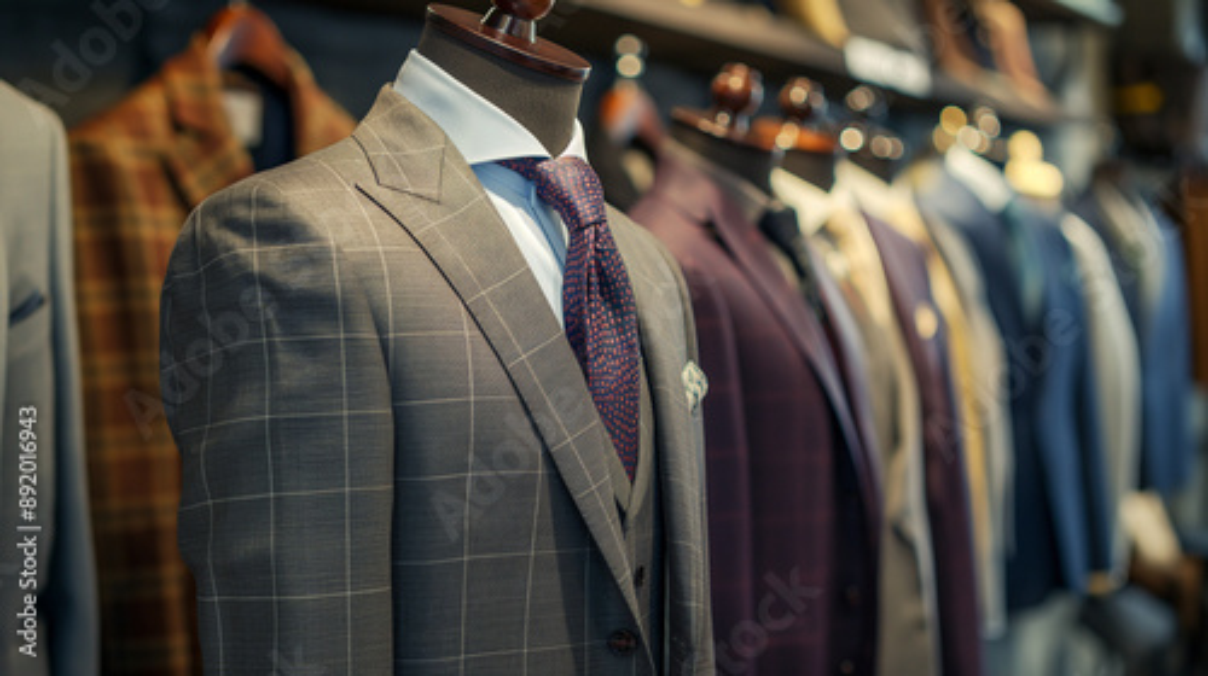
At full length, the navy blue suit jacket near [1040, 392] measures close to 0.62m.
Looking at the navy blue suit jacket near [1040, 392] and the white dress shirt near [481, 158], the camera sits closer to the white dress shirt.
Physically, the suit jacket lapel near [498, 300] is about 0.47m in length.
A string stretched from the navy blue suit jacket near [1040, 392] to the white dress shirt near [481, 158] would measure 1.23m.
